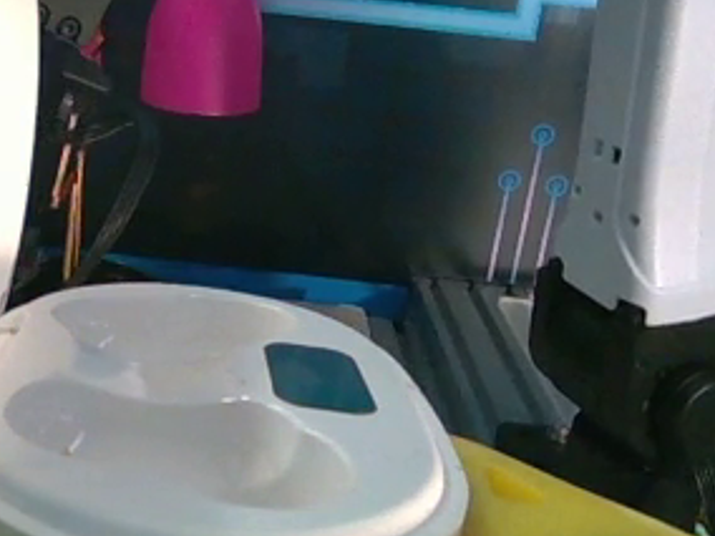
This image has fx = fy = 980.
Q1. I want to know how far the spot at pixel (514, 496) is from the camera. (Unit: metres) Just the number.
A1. 0.083

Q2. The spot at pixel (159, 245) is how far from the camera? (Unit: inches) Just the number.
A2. 30.4

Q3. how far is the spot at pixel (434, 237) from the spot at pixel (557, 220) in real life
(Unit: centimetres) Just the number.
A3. 9.6

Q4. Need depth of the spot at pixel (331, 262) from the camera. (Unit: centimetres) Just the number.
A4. 79.5

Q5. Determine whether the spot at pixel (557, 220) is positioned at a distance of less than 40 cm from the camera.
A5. nope

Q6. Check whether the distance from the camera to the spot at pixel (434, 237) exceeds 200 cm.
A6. nope

